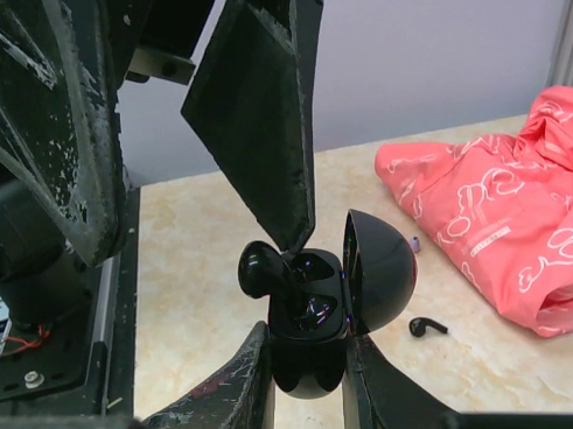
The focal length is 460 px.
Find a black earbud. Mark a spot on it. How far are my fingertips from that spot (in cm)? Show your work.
Where the fingertips would meet: at (317, 332), depth ≈ 14.9 cm
Black earbud: at (265, 275), depth ≈ 11.5 cm
Forward = object depth − fingertip depth = 11.5 − 14.9 = -3.4 cm
Right of the fingertips ≈ -1.2 cm
Down from the fingertips ≈ -1.9 cm
Distance = √(forward² + right² + down²) = √((-3.4)² + (-1.2)² + (-1.9)²) = 4.1 cm
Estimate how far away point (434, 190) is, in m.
0.462
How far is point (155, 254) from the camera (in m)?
0.502
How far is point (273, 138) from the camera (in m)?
0.138
